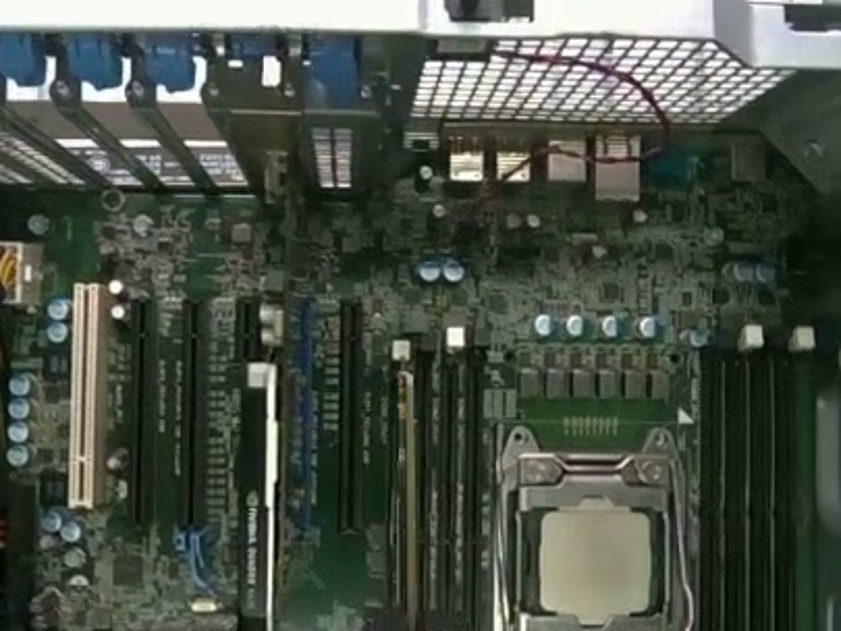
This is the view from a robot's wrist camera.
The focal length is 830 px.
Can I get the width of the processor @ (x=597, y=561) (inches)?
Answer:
Approximately 1.8 in
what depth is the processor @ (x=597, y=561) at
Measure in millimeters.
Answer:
Approximately 319 mm
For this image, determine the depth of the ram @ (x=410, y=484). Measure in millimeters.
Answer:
Approximately 323 mm
